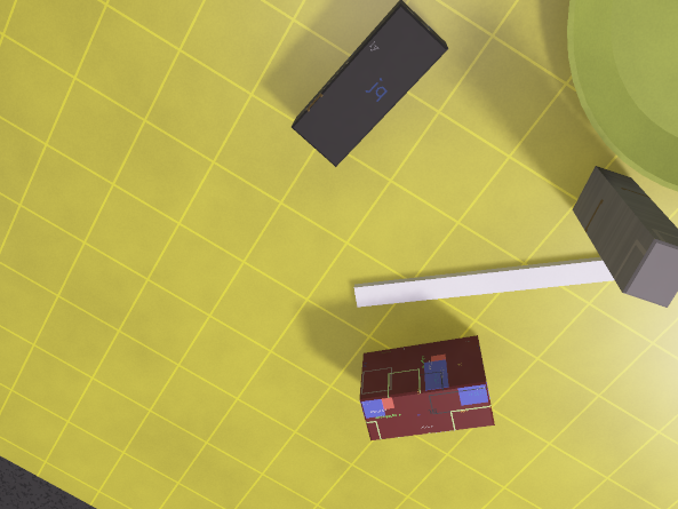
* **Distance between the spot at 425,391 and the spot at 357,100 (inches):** 4.8
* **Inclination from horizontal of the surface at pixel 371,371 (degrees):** 90
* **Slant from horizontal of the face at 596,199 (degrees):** 90
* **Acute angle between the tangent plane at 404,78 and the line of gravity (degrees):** 90
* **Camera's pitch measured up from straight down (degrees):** 24
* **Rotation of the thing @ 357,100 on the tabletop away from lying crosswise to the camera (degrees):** 48
